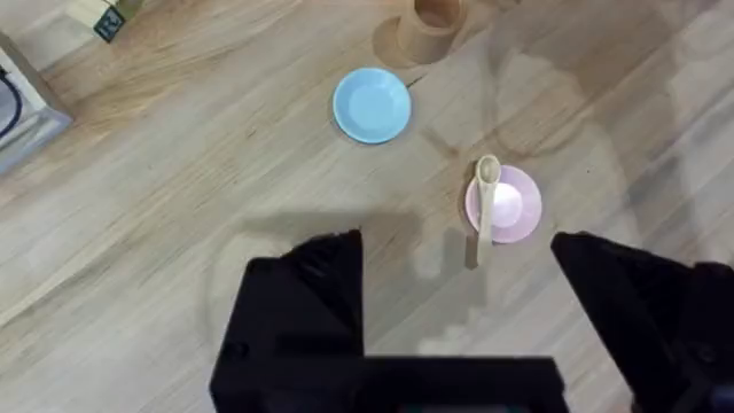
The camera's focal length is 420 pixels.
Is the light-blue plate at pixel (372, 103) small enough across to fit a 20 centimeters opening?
Yep

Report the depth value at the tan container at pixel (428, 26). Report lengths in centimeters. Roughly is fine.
I'd estimate 39 centimeters.

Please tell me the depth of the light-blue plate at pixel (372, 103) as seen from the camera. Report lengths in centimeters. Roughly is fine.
About 43 centimeters.

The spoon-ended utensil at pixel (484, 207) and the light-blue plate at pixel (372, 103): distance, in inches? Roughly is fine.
Estimated: 6 inches.

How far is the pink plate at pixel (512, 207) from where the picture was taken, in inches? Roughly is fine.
Its depth is about 17 inches.

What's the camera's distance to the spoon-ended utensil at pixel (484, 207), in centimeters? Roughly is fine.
Estimated at 42 centimeters.

